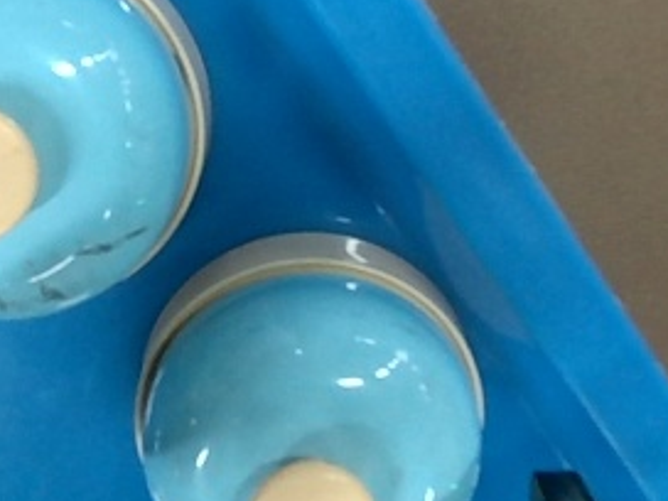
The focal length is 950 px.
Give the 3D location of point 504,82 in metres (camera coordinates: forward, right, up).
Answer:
(0.173, 0.031, 0.031)

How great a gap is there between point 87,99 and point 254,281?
0.151 ft

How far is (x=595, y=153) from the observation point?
17.9 centimetres

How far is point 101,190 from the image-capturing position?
142 millimetres

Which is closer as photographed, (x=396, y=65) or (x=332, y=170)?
(x=396, y=65)

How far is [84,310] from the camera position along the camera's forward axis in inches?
7.22

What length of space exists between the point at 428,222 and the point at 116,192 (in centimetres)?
4.9

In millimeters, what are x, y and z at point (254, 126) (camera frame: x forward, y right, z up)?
(170, -14, 22)

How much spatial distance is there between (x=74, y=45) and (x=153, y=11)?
0.058 feet

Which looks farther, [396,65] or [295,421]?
[295,421]

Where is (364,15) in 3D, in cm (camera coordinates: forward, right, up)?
(13.0, 0.4, 3.3)

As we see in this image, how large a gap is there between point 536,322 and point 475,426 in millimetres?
25

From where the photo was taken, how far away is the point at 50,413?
0.191 meters

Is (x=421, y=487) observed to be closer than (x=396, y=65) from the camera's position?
No

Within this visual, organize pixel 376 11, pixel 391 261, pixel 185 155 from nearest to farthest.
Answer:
pixel 376 11
pixel 185 155
pixel 391 261

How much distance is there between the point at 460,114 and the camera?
136 mm

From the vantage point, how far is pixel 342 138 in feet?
0.548

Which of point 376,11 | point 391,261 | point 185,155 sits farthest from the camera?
point 391,261

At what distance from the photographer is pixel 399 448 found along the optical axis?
0.513ft

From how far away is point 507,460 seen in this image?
20.1cm

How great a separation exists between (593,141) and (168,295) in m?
0.085

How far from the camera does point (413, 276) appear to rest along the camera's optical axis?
0.559ft
